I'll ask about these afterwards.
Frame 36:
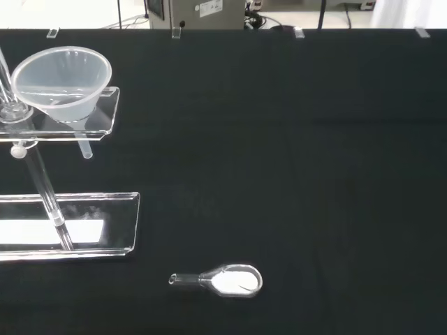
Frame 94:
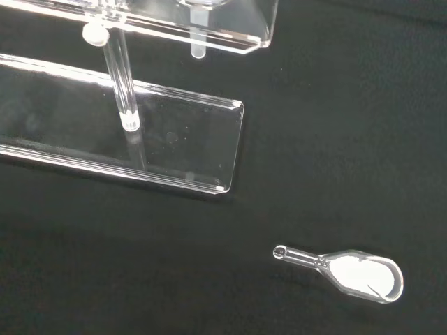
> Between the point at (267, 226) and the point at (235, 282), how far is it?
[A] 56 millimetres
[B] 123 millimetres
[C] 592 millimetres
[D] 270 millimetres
[A] 56 millimetres
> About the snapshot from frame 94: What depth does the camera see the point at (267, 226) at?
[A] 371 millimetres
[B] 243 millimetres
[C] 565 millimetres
[A] 371 millimetres
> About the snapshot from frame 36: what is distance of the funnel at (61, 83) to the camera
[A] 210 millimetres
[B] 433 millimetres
[B] 433 millimetres
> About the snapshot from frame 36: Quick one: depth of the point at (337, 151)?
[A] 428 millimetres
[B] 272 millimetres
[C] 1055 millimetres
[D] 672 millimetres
[D] 672 millimetres
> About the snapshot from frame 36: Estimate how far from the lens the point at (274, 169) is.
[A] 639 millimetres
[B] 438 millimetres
[A] 639 millimetres
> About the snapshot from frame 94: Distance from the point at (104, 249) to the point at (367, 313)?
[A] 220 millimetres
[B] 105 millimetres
[A] 220 millimetres
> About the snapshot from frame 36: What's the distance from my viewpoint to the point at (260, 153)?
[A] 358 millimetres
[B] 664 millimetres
[B] 664 millimetres
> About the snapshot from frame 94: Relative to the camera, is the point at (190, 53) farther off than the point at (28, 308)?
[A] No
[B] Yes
[B] Yes
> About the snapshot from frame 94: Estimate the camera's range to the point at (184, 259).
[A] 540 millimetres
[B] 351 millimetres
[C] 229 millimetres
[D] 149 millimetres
[B] 351 millimetres
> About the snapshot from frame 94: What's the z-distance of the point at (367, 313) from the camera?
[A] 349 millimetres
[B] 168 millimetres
[A] 349 millimetres
